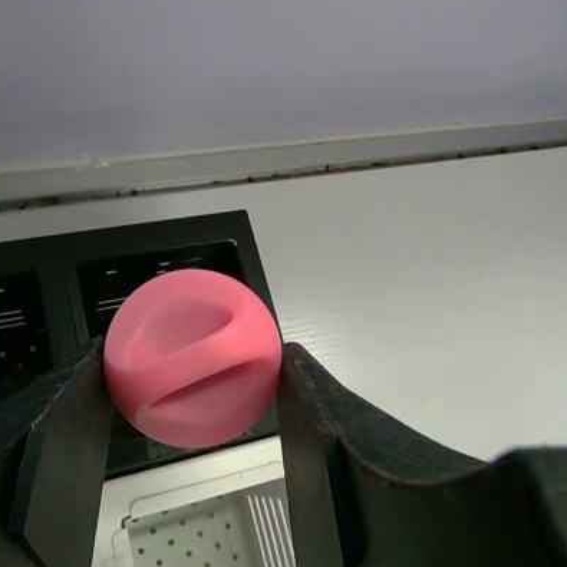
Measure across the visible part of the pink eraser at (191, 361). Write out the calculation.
Actual size ≈ 4.4 cm
Endpoints: (187, 448), (197, 269)
Size in the image = √((197 - 187)² + (448 - 269)²) = 179 px
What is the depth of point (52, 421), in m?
0.092
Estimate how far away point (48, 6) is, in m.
0.282
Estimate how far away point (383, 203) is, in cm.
45.6
